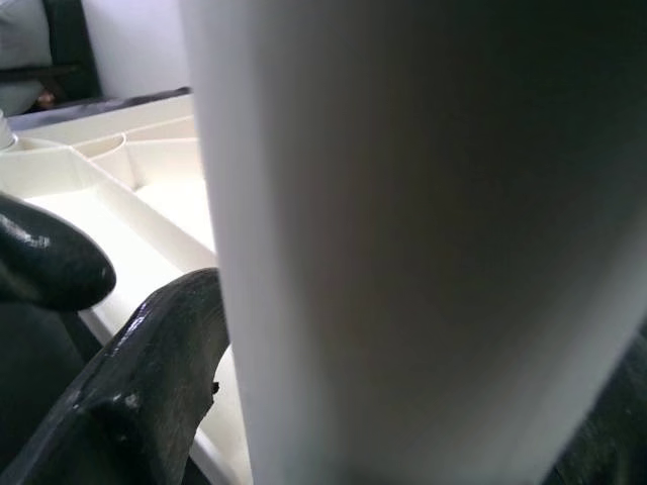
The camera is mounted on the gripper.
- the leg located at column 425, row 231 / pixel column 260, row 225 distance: 0.021 m
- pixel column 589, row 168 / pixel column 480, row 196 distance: 0.012 m
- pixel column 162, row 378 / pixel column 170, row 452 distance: 0.011 m
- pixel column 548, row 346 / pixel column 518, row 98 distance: 0.035 m
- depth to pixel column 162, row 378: 0.061 m
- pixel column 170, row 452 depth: 0.060 m
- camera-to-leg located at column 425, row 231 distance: 0.045 m
